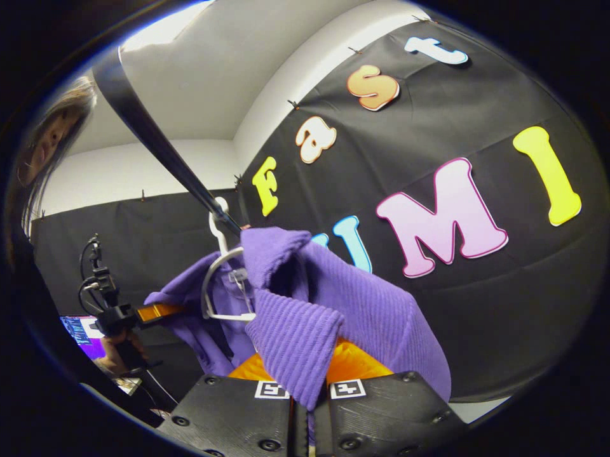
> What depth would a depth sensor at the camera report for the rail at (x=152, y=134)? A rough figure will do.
0.10 m
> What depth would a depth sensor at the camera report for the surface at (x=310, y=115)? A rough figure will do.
0.80 m
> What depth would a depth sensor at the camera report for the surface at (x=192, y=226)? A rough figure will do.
1.25 m
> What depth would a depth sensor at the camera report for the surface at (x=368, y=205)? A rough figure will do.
0.64 m
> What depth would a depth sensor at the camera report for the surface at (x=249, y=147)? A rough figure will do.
1.93 m
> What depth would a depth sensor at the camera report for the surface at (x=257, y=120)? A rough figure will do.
1.80 m
